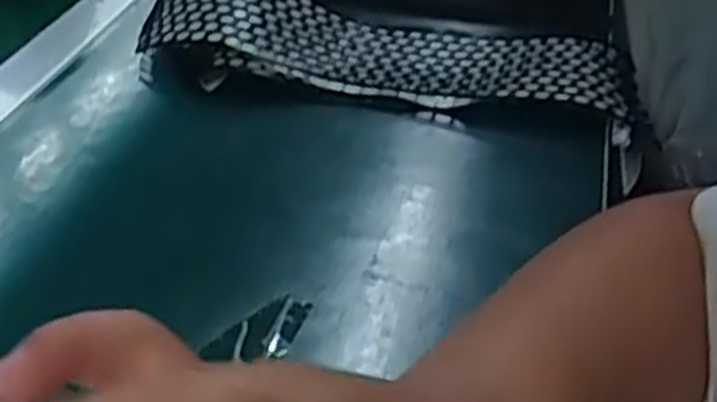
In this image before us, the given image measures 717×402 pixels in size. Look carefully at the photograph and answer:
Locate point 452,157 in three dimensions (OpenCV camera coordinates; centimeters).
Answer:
(5.3, -2.5, 54.3)

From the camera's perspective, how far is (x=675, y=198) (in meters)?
0.358

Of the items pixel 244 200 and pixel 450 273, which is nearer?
pixel 450 273

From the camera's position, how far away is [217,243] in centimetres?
47.7

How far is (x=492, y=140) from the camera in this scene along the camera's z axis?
1.810 feet

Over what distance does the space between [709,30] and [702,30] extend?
0.010 metres

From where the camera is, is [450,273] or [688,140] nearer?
[450,273]

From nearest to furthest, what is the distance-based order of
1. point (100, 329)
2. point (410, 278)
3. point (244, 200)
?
point (100, 329), point (410, 278), point (244, 200)

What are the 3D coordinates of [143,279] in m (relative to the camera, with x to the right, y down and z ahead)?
(-0.102, 0.037, 0.454)

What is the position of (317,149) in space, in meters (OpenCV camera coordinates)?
(-0.024, -0.030, 0.549)

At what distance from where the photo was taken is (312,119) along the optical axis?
0.582 m

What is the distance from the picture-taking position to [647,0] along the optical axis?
81.3 centimetres

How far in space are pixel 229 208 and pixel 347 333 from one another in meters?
0.117

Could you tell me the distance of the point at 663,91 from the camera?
92.2cm

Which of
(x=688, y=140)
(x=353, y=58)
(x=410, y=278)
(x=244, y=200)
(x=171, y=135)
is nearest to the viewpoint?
(x=410, y=278)

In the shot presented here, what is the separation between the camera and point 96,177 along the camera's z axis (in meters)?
0.519

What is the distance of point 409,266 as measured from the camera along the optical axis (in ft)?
1.505

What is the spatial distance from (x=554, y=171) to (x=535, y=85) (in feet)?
0.192

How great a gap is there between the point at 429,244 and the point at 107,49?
308 mm

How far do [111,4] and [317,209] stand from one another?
359mm

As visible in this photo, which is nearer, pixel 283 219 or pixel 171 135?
pixel 283 219

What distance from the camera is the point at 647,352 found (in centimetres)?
30.9

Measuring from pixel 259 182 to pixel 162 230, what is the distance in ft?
0.201
